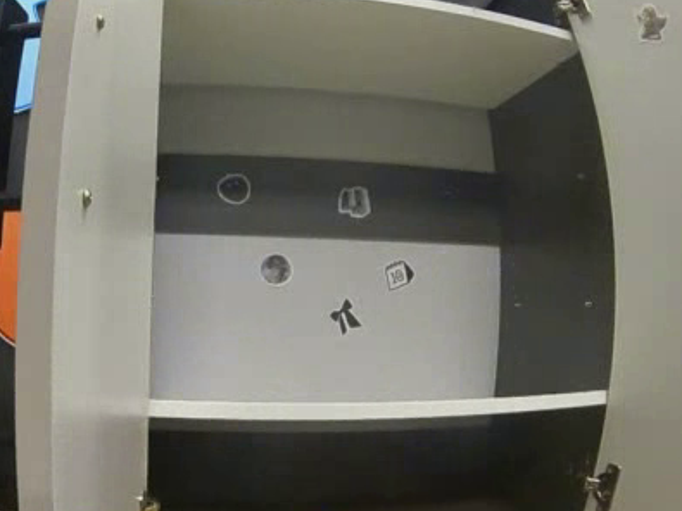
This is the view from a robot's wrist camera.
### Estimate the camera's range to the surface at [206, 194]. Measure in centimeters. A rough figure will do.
~69 centimeters.

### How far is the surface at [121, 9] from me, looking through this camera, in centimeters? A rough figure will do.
~27 centimeters.

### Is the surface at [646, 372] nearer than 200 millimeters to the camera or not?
No.

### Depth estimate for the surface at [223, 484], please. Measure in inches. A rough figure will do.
~24 inches.

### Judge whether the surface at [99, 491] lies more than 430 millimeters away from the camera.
No.

